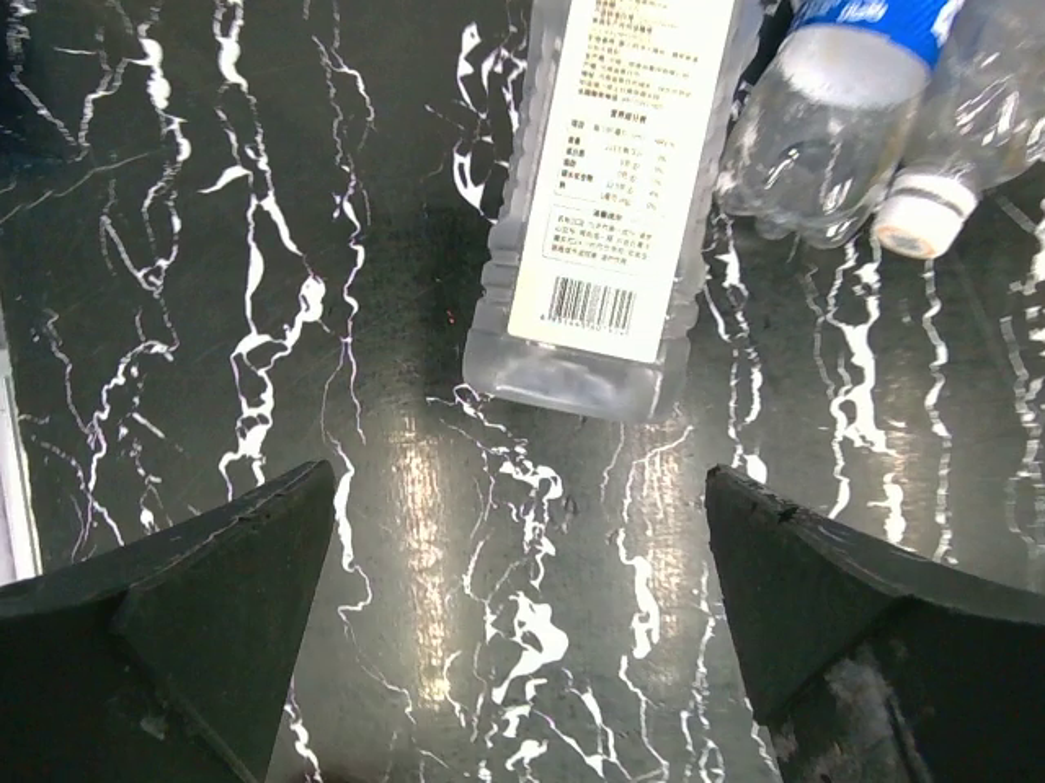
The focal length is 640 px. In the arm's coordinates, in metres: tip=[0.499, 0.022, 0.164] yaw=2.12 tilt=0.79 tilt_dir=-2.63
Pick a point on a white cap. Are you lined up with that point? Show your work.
White cap: pixel (920, 221)
Spot straight below the gripper: (508, 412)
Offset right in the picture: about 0.162 m
Offset up in the picture: about 0.083 m
Picture right, in the arm's axes = (cos(yaw), sin(yaw)) = (cos(2.12), sin(2.12)) = (-0.522, 0.853)
Picture up, in the arm's axes = (-sin(yaw), cos(yaw)) = (-0.853, -0.522)
Move = offset right * picture right + offset up * picture up = 0.162 * (-0.522, 0.853) + 0.083 * (-0.853, -0.522) = (-0.155, 0.095) m
Target = tip + move = (0.499, 0.022) + (-0.155, 0.095) = (0.344, 0.117) m
Distance to move = sqrt((-0.155)^2 + 0.095^2) = 0.182 m
Lined up (within 0.02 m)? 0.182 >= 0.02, so no
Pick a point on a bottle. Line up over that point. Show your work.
Bottle: pixel (593, 276)
Spot straight below the gripper: (508, 412)
Offset right in the picture: about 0.027 m
Offset up in the picture: about 0.055 m
Picture right, in the arm's axes = (cos(yaw), sin(yaw)) = (cos(2.12), sin(2.12)) = (-0.522, 0.853)
Picture up, in the arm's axes = (-sin(yaw), cos(yaw)) = (-0.853, -0.522)
Move = offset right * picture right + offset up * picture up = 0.027 * (-0.522, 0.853) + 0.055 * (-0.853, -0.522) = (-0.061, -0.006) m
Target = tip + move = (0.499, 0.022) + (-0.061, -0.006) = (0.438, 0.016) m
Distance to move = sqrt((-0.061)^2 + (-0.006)^2) = 0.061 m
Already lined up (within 0.02 m)? 0.061 >= 0.02, so no
